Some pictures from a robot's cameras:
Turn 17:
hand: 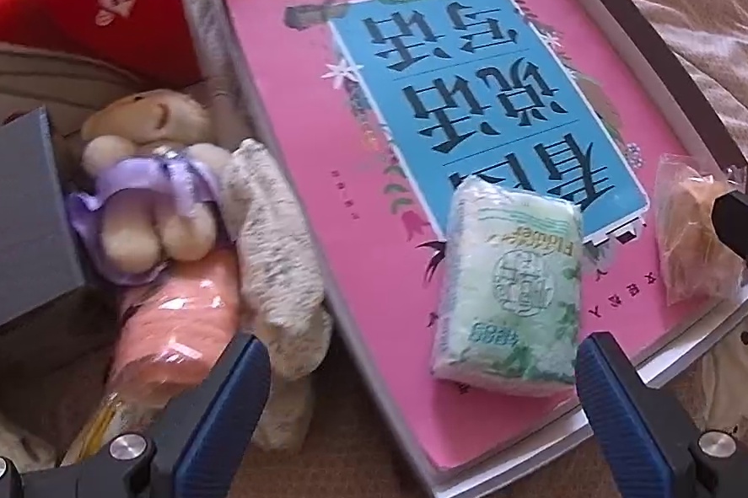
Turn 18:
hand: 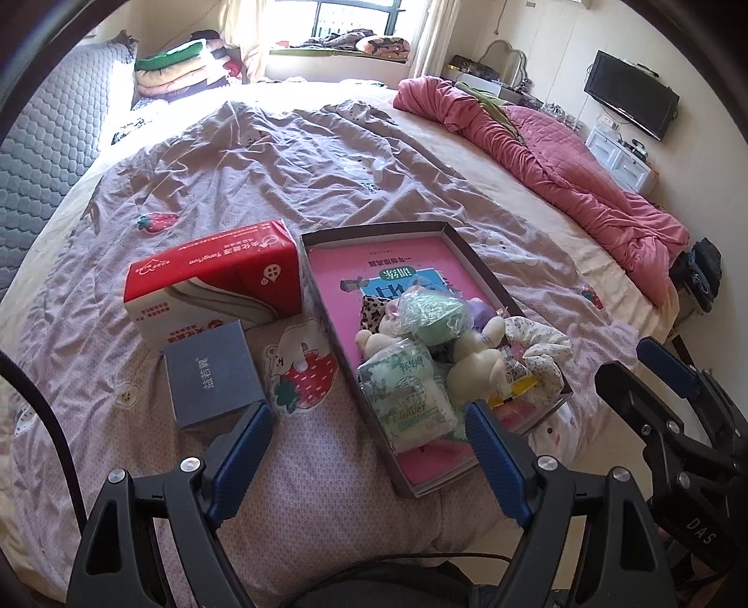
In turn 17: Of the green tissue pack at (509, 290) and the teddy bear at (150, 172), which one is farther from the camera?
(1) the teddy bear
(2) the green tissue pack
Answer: (2)
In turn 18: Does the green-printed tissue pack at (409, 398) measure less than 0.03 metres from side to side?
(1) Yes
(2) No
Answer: (2)
